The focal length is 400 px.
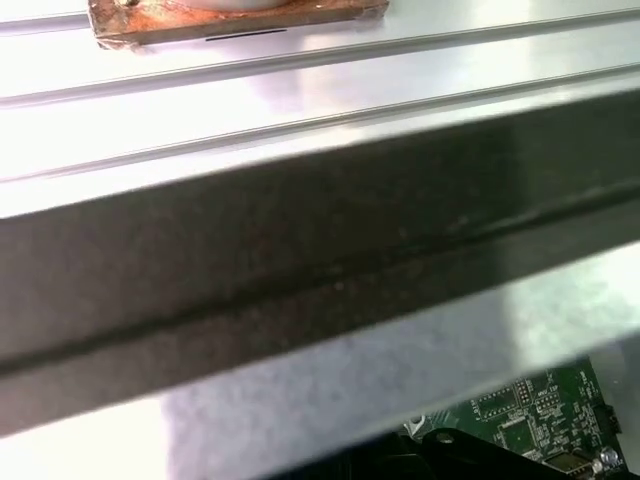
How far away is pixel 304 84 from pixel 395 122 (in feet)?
0.174

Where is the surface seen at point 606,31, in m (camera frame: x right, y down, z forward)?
(0.184, -0.136, 0.251)

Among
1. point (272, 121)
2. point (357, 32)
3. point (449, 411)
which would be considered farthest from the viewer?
point (357, 32)

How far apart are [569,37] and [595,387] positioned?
20.8 cm

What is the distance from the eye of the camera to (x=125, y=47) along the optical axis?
19.7cm

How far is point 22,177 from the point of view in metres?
0.177

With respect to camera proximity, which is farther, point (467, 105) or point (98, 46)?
point (467, 105)

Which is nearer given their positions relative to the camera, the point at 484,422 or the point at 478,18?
the point at 484,422

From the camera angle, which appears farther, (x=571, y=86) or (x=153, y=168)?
(x=571, y=86)

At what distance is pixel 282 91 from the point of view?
20.9cm

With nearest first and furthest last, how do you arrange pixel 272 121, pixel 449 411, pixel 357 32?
pixel 449 411 → pixel 272 121 → pixel 357 32

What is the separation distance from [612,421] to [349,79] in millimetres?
216

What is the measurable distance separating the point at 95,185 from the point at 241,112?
7.8 centimetres

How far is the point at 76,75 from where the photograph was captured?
19.1 cm

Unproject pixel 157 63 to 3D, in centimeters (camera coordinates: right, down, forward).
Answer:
(-8.1, -9.1, 19.9)

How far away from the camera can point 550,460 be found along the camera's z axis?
18.1cm

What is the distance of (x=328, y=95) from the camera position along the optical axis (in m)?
0.212

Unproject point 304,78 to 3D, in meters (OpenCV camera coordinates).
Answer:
(-0.007, -0.089, 0.213)

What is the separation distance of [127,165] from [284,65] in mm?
97

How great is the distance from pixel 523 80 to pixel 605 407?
0.599ft

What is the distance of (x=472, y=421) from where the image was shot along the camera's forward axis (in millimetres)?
178

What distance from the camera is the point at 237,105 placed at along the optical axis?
0.203 m

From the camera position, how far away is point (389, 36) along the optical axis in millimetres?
226
